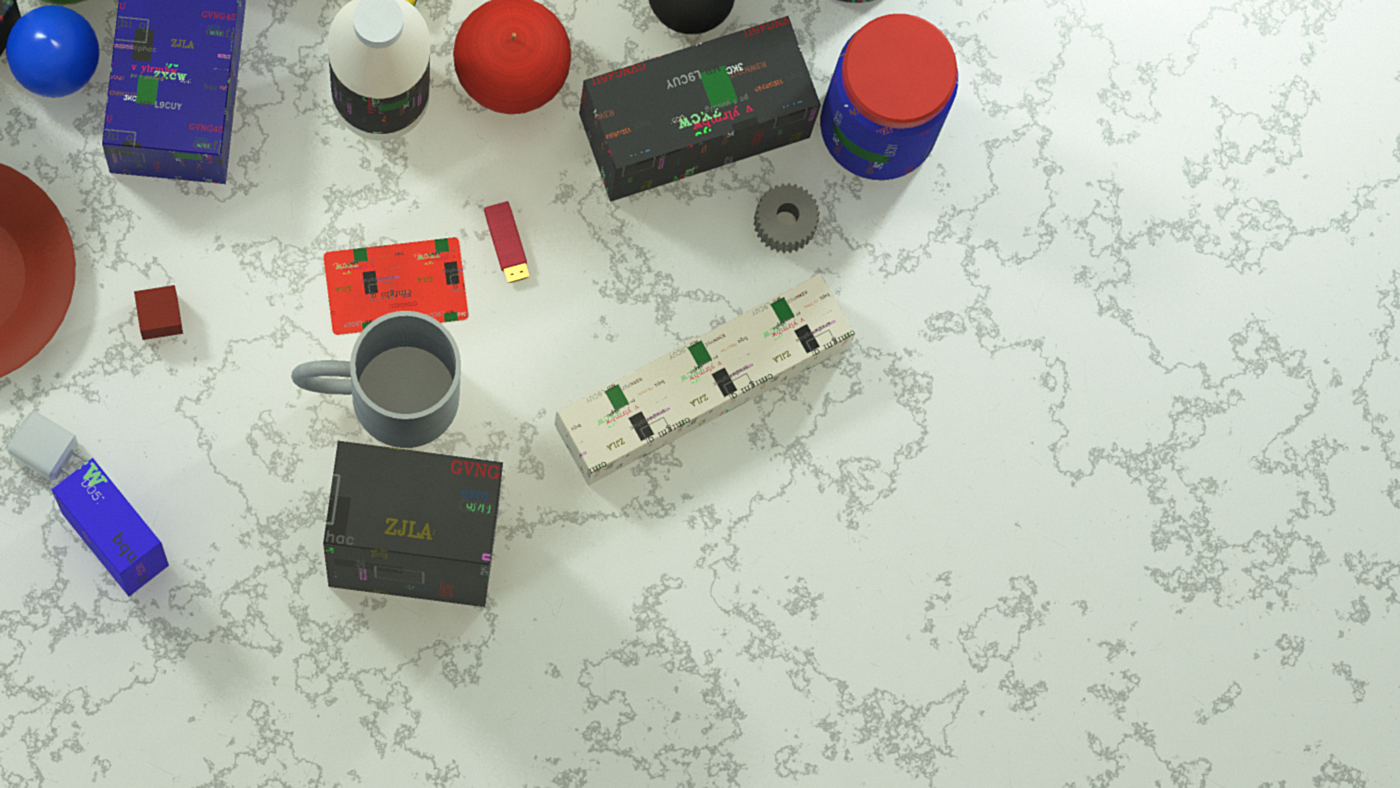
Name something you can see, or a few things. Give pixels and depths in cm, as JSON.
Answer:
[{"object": "card", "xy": [395, 283], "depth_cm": 266.4}, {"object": "plug", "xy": [506, 241], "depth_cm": 266.5}]

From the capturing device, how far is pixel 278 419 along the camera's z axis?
2.64m

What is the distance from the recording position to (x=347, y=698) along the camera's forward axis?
2608 mm

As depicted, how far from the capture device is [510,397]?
265.4 centimetres

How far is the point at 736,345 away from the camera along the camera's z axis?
263.0 centimetres

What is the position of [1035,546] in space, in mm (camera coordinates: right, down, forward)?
(210, 96, 2656)

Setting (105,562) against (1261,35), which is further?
(1261,35)

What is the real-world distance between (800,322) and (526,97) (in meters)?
0.22

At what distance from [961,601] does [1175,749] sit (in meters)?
0.16

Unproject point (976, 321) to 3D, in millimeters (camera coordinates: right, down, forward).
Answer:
(175, -46, 2685)

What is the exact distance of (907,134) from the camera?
2593mm

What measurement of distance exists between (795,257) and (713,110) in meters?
0.12

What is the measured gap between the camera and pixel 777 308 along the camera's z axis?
2.64 m

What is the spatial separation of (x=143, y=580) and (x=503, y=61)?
1.279 ft

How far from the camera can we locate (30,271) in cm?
264.5

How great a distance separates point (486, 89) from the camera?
103.99 inches
